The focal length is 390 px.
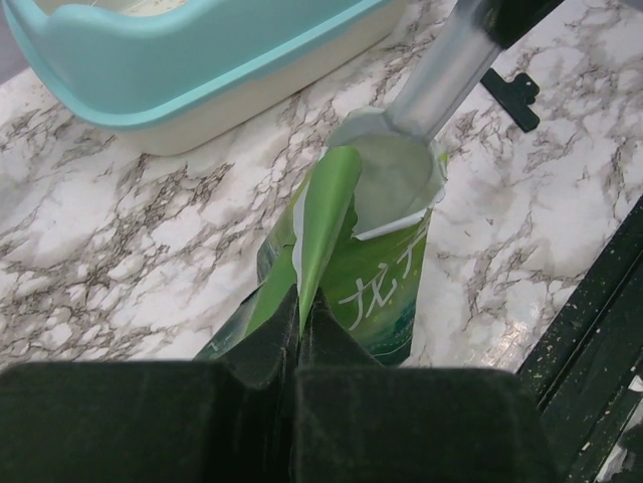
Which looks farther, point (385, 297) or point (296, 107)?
point (296, 107)

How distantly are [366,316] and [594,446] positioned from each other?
294mm

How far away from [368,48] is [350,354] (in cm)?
53.8

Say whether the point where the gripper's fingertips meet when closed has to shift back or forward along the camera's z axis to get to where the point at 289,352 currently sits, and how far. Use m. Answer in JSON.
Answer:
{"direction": "back", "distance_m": 0.062}

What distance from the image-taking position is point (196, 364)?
3.4 cm

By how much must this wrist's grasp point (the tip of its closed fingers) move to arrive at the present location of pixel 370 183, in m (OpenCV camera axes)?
(0.029, -0.050, 0.048)

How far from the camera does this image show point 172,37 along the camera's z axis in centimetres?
34.3

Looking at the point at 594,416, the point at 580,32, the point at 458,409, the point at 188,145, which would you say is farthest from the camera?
the point at 580,32

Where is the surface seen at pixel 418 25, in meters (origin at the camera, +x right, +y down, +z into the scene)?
(0.132, -0.310, 0.548)

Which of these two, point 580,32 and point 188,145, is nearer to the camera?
point 188,145

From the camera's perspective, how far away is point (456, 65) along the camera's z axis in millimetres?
167

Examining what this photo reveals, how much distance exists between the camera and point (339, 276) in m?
0.177

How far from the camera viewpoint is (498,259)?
41.7 cm

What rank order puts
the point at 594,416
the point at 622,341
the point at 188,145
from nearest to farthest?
the point at 594,416 → the point at 622,341 → the point at 188,145

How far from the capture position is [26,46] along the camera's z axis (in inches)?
15.96

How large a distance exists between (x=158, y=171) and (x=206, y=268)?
142 millimetres

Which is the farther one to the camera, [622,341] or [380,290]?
[622,341]

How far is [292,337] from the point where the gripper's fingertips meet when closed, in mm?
53

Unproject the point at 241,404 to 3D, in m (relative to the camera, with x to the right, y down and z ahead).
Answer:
(-0.010, 0.018, 0.045)

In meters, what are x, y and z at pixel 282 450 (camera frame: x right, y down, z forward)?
(-0.007, 0.034, 0.064)

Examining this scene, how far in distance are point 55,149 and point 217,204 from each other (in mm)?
227

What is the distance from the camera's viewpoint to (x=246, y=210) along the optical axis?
44.6 centimetres

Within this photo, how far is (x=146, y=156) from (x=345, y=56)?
27.9 cm

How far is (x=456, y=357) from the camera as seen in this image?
1.249 feet

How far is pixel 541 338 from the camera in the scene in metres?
0.386

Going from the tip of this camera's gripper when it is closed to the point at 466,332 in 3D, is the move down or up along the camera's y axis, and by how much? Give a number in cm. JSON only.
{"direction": "down", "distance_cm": 6.7}

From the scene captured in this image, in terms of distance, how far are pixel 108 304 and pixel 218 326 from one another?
0.122 meters
